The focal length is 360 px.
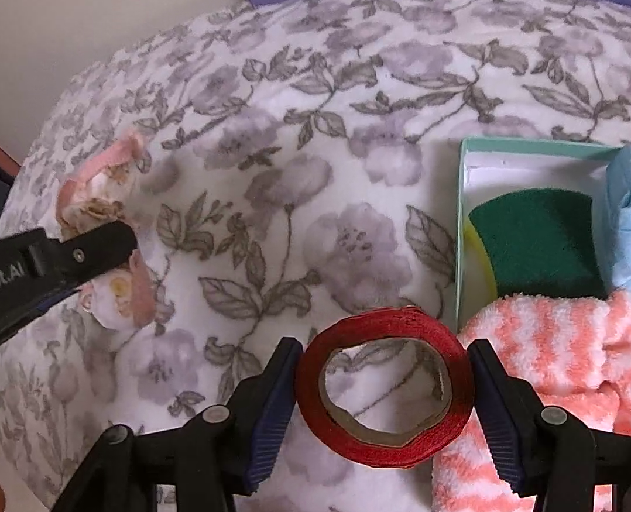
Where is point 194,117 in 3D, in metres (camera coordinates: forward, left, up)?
(0.333, 0.128, 0.137)

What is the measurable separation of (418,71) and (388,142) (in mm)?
77

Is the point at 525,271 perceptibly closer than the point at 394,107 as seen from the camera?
Yes

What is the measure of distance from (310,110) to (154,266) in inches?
7.16

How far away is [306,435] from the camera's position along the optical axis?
0.638ft

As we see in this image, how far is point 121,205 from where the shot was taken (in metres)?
0.14

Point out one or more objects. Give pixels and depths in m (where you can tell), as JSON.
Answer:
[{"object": "green sponge", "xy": [541, 242], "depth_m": 0.156}, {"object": "striped fuzzy sock", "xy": [544, 388]}]

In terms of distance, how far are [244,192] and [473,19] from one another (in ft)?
0.88

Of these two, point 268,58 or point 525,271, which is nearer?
point 525,271

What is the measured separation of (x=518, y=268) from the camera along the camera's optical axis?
0.517 ft

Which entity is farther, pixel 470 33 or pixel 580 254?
pixel 470 33

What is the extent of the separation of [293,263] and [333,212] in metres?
0.04

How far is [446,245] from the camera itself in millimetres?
205

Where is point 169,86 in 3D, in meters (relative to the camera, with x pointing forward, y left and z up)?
(0.380, 0.187, 0.202)

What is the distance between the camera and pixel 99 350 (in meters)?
0.27

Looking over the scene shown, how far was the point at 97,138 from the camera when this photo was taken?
15.87 inches

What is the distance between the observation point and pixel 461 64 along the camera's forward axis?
0.24 metres

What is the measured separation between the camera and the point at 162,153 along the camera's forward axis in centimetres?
33.0
